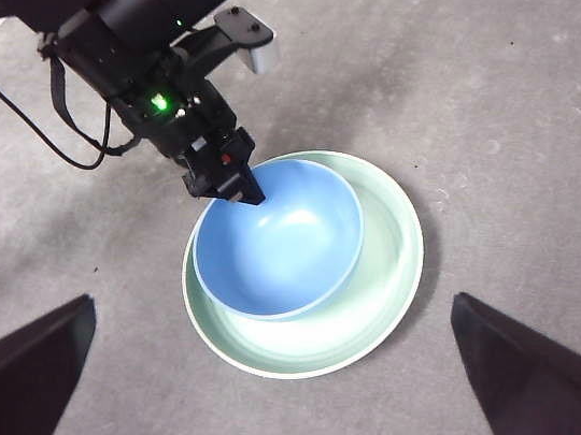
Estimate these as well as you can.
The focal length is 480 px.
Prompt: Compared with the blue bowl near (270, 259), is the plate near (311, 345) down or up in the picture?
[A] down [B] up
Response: A

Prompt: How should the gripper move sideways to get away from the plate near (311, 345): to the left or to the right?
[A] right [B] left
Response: B

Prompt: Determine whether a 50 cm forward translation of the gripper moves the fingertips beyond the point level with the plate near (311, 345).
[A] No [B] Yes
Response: B

